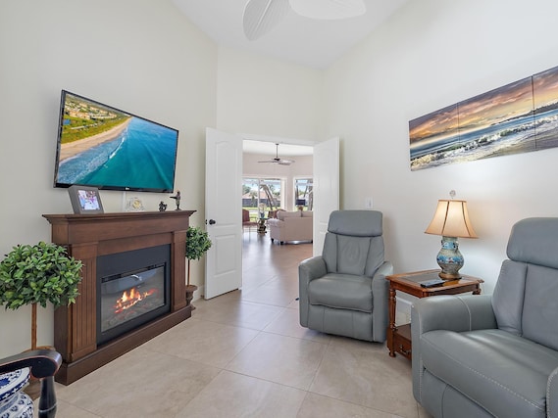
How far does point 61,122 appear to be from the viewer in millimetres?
1920

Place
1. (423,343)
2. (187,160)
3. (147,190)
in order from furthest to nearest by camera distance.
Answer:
(187,160) → (147,190) → (423,343)

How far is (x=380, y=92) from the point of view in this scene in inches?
132

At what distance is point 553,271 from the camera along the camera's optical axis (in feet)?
4.94

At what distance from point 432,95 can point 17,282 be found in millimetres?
3506

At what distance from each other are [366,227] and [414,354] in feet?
4.98

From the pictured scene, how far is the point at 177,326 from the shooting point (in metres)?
2.75

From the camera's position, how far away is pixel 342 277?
2.68 meters

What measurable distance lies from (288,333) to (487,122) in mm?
2427

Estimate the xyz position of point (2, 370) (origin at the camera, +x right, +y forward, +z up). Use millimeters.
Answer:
(-930, 946, -544)

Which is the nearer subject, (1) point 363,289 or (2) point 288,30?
(1) point 363,289

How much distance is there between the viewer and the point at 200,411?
62.4 inches

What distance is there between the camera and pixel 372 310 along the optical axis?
228cm

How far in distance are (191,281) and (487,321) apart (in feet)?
9.88

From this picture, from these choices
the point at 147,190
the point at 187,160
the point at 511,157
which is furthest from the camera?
the point at 187,160

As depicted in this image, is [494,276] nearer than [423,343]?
No

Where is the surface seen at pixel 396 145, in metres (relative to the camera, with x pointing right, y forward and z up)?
(1.32, 3.14, 0.72)

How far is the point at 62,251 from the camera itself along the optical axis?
1748 millimetres

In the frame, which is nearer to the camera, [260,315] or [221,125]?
[260,315]

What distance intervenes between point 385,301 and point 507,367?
114 centimetres

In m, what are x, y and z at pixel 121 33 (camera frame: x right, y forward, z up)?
(-1.43, 2.54, 1.59)

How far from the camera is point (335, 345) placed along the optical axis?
2.37 meters

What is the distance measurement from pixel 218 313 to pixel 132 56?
273cm
